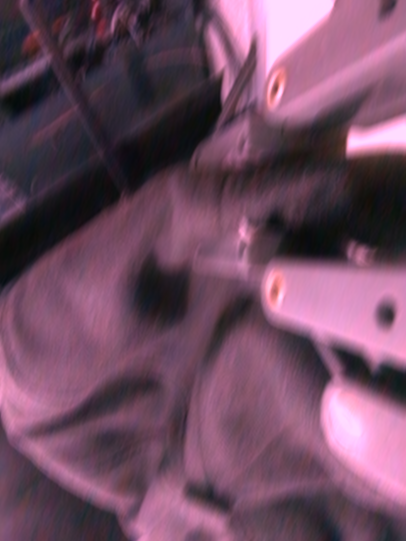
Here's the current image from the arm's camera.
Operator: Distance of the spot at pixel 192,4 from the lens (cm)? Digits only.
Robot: 165
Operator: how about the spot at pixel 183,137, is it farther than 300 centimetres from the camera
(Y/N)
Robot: N.
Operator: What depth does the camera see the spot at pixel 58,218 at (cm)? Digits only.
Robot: 173
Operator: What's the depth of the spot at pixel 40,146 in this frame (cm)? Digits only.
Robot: 157
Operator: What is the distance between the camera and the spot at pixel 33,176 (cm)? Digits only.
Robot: 164
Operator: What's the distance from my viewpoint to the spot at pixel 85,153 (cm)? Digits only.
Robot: 170
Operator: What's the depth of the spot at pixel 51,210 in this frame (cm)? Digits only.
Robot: 169
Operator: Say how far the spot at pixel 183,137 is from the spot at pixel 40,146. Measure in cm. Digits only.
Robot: 70
